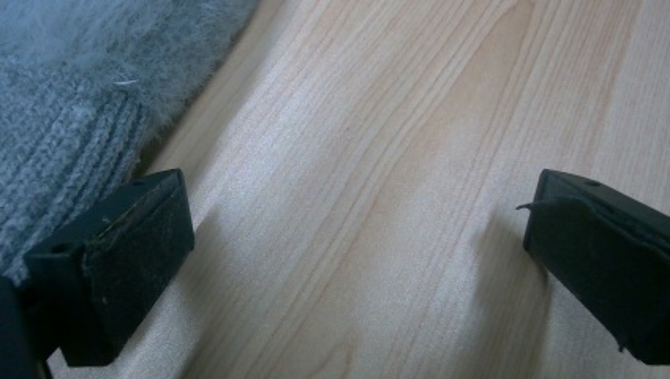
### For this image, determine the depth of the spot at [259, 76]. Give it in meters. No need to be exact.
approx. 0.12 metres

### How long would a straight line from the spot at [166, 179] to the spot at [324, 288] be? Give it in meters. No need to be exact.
approx. 0.05 metres

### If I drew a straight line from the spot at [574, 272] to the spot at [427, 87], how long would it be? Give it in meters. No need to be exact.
approx. 0.07 metres

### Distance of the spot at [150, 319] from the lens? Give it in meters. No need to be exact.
approx. 0.09 metres

